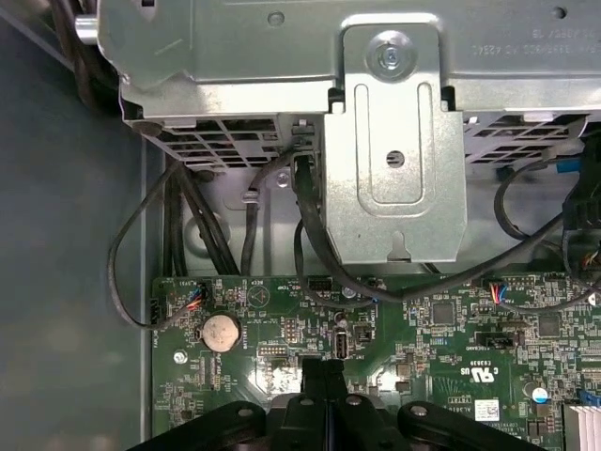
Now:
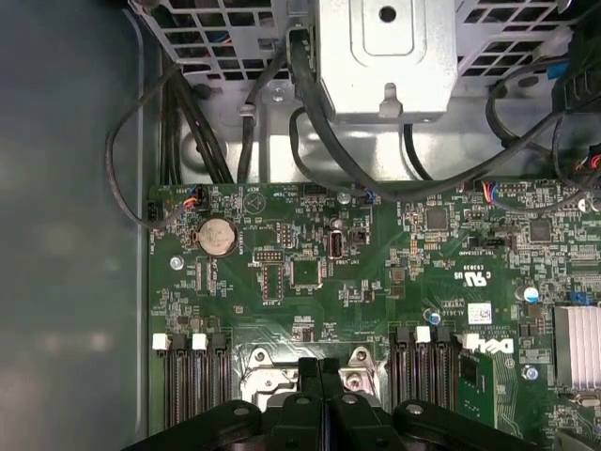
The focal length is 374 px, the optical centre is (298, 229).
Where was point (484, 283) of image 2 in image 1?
[491, 379]
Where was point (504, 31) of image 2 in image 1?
[514, 140]
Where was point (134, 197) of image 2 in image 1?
[137, 296]
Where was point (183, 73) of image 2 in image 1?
[186, 165]
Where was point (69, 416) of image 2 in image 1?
out of view
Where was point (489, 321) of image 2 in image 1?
[497, 418]
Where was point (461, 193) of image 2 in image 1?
[468, 286]
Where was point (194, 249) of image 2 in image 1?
[198, 343]
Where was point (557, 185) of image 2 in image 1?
[566, 278]
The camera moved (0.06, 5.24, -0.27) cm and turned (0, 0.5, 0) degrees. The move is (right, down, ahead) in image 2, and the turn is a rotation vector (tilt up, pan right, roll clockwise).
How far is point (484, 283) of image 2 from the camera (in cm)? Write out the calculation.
Same point in image 1: (491, 379)
Lens distortion: small
With the camera's turn undone = (491, 379) rotated by (0, -0.5, 0) degrees = (487, 378)
Disparity in y = 378 - 283 = 95 px
Pixels from centre = 378 - 229 = 149 px
Depth = (focal length * move down - pixels from centre * move ahead) / disparity = (374 * 5.24 - 149 * (-0.27)) / 95 = (1959.76 - (-40.23)) / 95 = 1999.99 / 95 = 21.1 cm
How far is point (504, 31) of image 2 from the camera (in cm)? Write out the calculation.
Same point in image 1: (514, 140)
Lens distortion: small
With the camera's turn undone = (514, 140) rotated by (0, -0.5, 0) degrees = (510, 140)
Disparity in y = 140 - 31 = 109 px
Pixels from centre = 140 - 229 = -89 px
Depth = (focal length * move down - pixels from centre * move ahead) / disparity = (374 * 5.24 - (-89) * (-0.27)) / 109 = (1959.76 - 24.03) / 109 = 1935.73 / 109 = 17.8 cm
